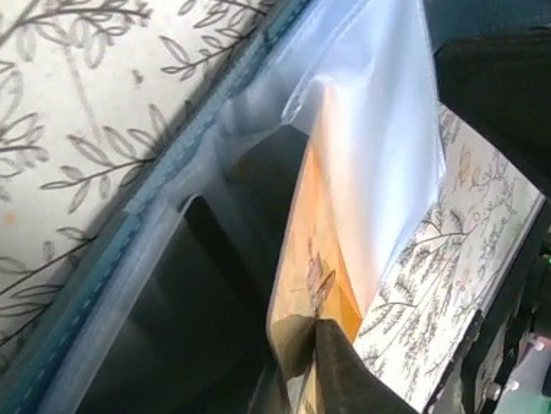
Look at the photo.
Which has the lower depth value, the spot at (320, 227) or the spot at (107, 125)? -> The spot at (107, 125)
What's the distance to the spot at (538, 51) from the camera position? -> 157 millimetres
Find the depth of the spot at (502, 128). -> 169 millimetres
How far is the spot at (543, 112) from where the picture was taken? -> 163 millimetres
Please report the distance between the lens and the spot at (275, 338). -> 114 millimetres
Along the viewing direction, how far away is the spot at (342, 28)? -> 133 millimetres
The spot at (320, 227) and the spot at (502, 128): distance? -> 70 millimetres
